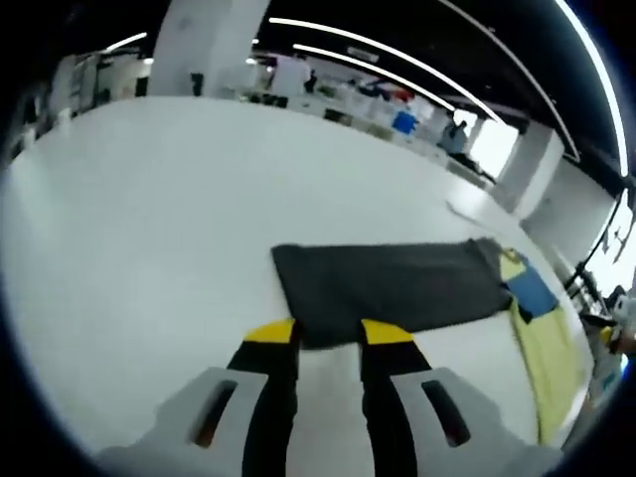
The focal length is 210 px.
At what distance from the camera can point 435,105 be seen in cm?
467.4

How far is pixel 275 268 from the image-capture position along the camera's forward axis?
0.153 metres

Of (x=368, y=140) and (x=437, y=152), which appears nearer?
(x=368, y=140)

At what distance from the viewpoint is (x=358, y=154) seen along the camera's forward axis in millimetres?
492

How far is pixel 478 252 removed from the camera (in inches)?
11.16

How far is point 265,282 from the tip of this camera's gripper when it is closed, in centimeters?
4.6

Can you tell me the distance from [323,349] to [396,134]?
2374 millimetres

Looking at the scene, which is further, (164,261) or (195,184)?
(195,184)

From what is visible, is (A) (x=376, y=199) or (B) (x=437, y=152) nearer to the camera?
(A) (x=376, y=199)

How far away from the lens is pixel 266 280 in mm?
142

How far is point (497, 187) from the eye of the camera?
2.043 m

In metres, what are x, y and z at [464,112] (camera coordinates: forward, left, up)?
(4.318, -3.942, 3.432)

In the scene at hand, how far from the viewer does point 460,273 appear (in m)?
0.224

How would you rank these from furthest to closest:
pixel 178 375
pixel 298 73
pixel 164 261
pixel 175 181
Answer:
pixel 298 73
pixel 175 181
pixel 164 261
pixel 178 375

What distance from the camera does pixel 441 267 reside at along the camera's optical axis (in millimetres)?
221

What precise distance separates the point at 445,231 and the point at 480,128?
6212mm

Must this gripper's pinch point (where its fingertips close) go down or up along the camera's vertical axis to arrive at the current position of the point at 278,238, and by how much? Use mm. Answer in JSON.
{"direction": "up", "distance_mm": 46}

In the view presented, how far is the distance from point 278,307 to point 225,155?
0.838 feet

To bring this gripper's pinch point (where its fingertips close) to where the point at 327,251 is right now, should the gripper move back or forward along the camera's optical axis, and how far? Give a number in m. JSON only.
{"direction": "forward", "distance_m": 0.060}

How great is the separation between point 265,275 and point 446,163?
8.869 ft

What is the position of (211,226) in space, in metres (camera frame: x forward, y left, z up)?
(0.163, 0.099, 0.006)

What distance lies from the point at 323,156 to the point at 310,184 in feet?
0.468

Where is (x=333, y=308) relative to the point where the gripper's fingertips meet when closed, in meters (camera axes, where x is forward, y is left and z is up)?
(0.016, -0.008, -0.002)

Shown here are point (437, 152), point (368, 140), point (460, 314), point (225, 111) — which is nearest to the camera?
point (460, 314)

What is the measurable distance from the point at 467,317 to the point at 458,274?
0.221 feet

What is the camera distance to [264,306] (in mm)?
126

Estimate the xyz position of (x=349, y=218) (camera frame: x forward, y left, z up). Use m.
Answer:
(0.240, -0.026, 0.017)
